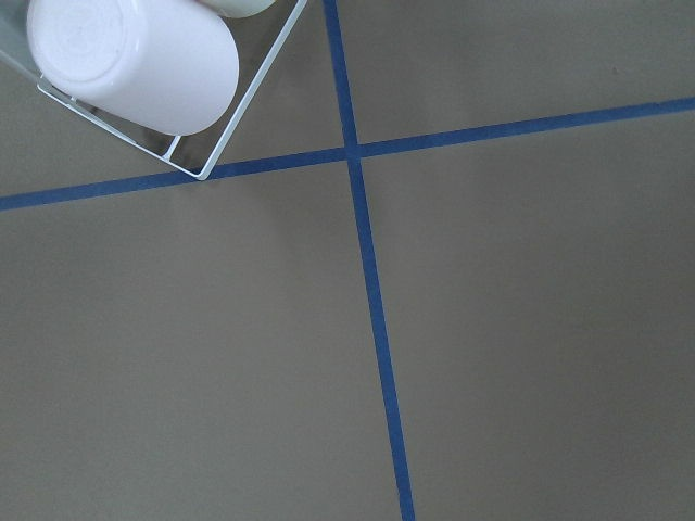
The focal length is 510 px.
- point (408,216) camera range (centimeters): 37.5
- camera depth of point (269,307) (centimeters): 37.2
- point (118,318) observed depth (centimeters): 36.9
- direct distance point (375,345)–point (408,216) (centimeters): 9.9
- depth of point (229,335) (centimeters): 37.1
